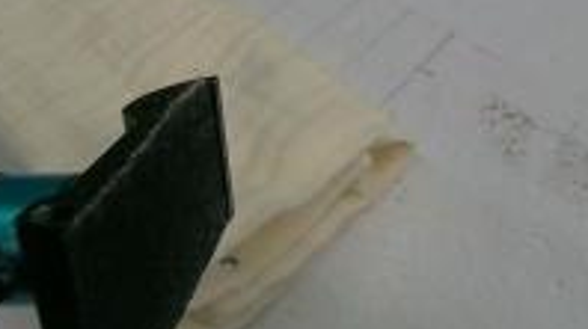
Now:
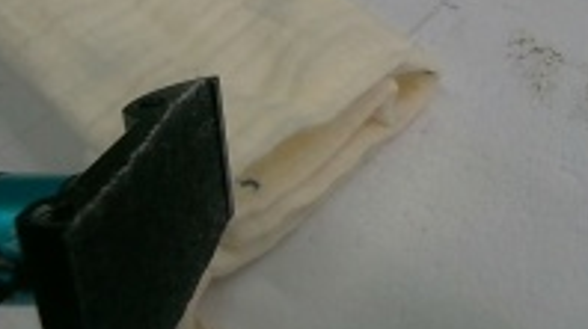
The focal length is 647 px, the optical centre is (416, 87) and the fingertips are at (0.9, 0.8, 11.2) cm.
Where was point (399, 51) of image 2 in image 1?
[374, 126]
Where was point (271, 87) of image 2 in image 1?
[253, 168]
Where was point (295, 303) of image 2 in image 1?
out of view
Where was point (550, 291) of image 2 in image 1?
out of view
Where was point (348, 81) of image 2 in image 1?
[325, 159]
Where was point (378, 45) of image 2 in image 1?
[354, 120]
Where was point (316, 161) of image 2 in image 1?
[293, 235]
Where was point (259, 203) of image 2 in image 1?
[238, 279]
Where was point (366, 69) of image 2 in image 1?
[343, 146]
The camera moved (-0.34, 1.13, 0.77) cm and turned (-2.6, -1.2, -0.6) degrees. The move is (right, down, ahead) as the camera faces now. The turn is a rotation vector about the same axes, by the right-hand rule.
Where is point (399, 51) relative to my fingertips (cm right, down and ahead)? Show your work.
Same point in image 1: (374, 126)
Lens distortion: small
Corrected for the turn = (374, 126) rotated by (2.6, 1.2, 0.6) degrees = (387, 96)
Parallax in y = 96 - 51 = 45 px
Pixels from centre = 96 - 87 = 9 px
Depth = (focal length * move down - pixels from centre * move ahead) / parallax = (647 * 1.13 - 9 * 0.77) / 45 = (731.11 - 6.93) / 45 = 724.18 / 45 = 16.1 cm
Right of the camera = (x - centre x) * depth / focal length = (399 - 416) * 16.1 / 647 = -0.4 cm
Down from the camera = (y - centre y) * depth / focal length = (51 - 87) * 16.1 / 647 = -0.9 cm
Offset = (right, down, depth) - fingertips = (-0.4, -0.9, 16.1) - (0.9, 0.8, 11.2) = (-1.3, -1.7, 4.9) cm
Between the fingers? no
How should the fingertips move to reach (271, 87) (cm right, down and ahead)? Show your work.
Same point in image 1: (253, 168)
Lens distortion: small
Corrected for the turn = (253, 168) rotated by (2.6, 1.2, 0.6) degrees = (267, 136)
Parallax in y = 136 - 87 = 49 px
Pixels from centre = 136 - 87 = 49 px
Depth = (focal length * move down - pixels from centre * move ahead) / parallax = (647 * 1.13 - 49 * 0.77) / 49 = (731.11 - 37.73) / 49 = 693.38 / 49 = 14.2 cm
Right of the camera = (x - centre x) * depth / focal length = (271 - 416) * 14.2 / 647 = -3.2 cm
Down from the camera = (y - centre y) * depth / focal length = (87 - 87) * 14.2 / 647 = 0.0 cm
Offset = (right, down, depth) - fingertips = (-3.2, 0.0, 14.2) - (0.9, 0.8, 11.2) = (-4.1, -0.8, 3.0) cm
Between the fingers? no
